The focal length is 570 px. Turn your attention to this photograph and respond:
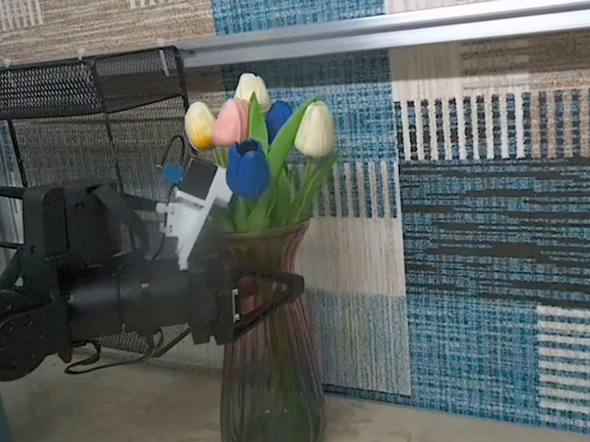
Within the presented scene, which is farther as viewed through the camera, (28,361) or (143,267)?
(143,267)

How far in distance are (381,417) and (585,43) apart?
1.333 ft

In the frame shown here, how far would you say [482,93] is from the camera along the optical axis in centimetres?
55.1

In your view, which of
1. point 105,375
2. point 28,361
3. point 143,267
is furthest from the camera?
point 105,375

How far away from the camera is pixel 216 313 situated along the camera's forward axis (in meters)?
0.512

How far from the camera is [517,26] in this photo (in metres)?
0.466

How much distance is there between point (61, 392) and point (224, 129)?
450 mm

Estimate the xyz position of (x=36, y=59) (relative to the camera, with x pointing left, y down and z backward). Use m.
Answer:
(0.354, -0.214, -0.832)

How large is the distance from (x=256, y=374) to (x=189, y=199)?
174 mm

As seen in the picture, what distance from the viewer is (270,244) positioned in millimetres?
526

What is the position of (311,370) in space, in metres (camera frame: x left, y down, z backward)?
(-0.020, 0.136, -0.581)

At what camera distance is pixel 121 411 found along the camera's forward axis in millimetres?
713

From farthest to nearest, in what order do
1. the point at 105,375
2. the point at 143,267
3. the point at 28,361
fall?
the point at 105,375
the point at 143,267
the point at 28,361

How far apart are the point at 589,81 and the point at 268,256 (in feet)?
1.091

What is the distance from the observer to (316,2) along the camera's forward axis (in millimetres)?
609

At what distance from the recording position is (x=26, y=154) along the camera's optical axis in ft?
2.877

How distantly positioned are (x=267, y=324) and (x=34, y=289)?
0.199 meters

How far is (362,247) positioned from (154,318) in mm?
257

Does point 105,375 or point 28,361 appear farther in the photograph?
point 105,375

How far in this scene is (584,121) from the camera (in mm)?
511

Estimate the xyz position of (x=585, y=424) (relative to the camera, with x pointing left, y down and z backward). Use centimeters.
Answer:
(-29.9, 19.4, -57.5)

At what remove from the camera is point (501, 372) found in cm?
60.9
